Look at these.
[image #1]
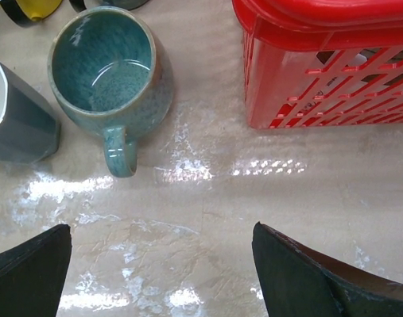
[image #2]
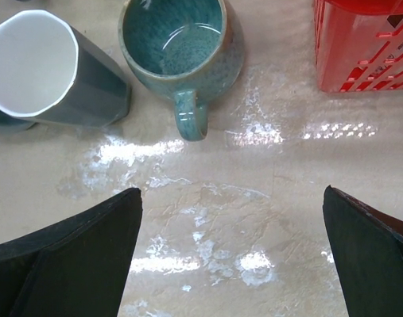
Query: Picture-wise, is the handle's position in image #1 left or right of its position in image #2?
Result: Left
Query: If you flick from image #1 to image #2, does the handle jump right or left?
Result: Right
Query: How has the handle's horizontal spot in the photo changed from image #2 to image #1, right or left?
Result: Left
